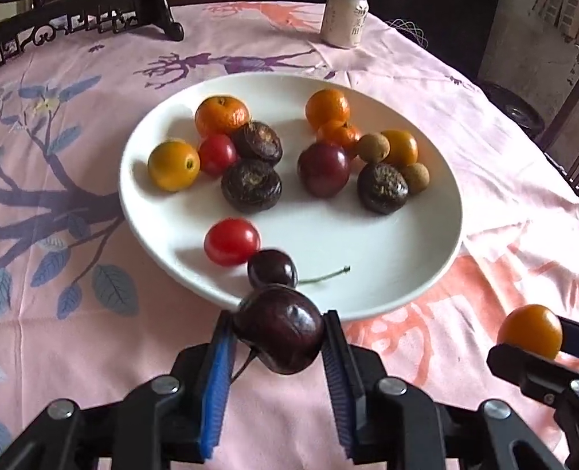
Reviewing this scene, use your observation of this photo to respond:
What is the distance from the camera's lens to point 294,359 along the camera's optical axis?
10.8 cm

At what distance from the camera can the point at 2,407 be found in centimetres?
13.4

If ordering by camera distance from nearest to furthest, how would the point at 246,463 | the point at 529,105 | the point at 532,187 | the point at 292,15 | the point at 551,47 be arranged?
the point at 246,463 < the point at 532,187 < the point at 292,15 < the point at 551,47 < the point at 529,105

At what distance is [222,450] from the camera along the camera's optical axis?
0.152 meters

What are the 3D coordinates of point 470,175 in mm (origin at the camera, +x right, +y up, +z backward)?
(181, 59, -316)

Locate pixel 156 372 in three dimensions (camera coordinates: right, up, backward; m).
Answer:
(-0.071, -0.075, -0.171)

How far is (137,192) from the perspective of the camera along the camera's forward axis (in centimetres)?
21.5

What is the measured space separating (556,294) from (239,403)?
273mm

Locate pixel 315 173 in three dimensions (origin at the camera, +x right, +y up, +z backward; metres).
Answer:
(0.018, 0.043, -0.243)

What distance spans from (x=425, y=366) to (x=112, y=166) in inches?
10.77

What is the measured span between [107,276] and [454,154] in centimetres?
33.9

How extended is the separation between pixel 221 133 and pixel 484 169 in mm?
263

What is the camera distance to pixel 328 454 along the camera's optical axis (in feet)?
0.520

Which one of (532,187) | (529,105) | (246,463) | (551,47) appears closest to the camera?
(246,463)

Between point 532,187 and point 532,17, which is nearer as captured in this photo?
point 532,187

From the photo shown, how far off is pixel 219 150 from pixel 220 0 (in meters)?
1.030

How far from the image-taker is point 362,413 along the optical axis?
7.4 cm

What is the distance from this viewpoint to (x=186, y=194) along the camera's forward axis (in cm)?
24.3

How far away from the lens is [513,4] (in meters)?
1.082

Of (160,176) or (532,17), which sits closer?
(160,176)

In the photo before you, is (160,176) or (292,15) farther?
(292,15)

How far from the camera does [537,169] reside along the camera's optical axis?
0.341m

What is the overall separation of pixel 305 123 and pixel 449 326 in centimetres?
21.6
